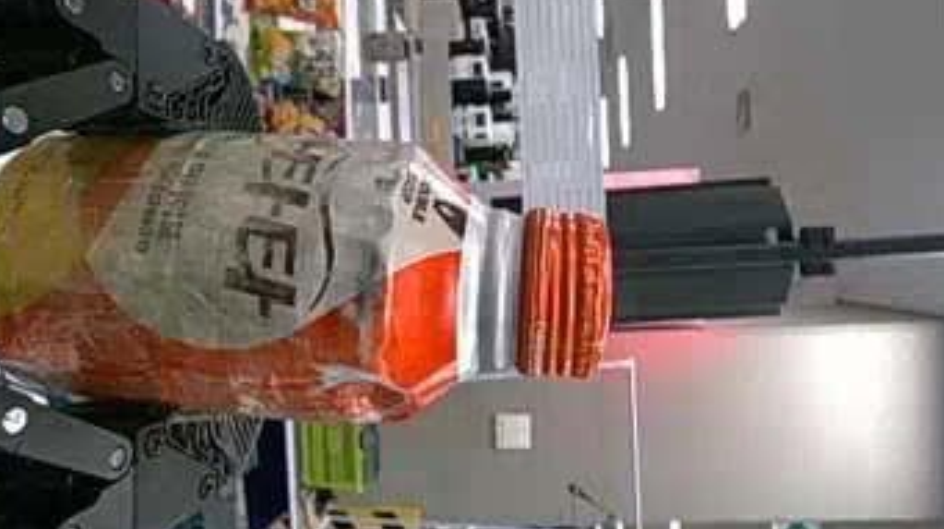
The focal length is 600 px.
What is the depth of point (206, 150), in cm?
13.7
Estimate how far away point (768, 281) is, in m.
1.42
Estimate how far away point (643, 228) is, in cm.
142.3
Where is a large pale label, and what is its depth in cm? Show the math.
Pixel: (228, 236)
Edge pixels: (99, 236), (458, 251)
Apparent span = sqrt((458 - 99)^2 + (251 - 236)^2) = 359 px
Actual span ≈ 7.9 cm
Depth = focal length * actual span / apparent span = 600 * 7.9 / 359 = 13.2 cm
